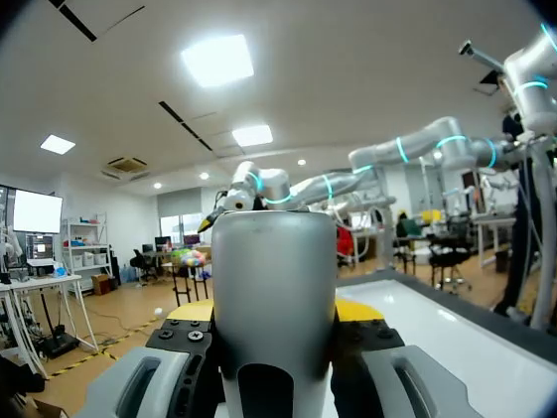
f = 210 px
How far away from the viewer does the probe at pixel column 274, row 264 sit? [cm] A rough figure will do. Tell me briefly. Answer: 7 centimeters.
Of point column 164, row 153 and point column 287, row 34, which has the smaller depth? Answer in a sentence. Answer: Point column 287, row 34 is nearer the lens.
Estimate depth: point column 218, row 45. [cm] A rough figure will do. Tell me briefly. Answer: 134 centimeters, roughly.
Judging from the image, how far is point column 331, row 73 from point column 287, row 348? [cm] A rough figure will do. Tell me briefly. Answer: 260 centimeters or so.
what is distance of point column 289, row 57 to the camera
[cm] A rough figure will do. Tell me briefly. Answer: Close to 172 centimeters.
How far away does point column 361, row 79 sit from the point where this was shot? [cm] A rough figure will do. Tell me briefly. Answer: Roughly 210 centimeters.
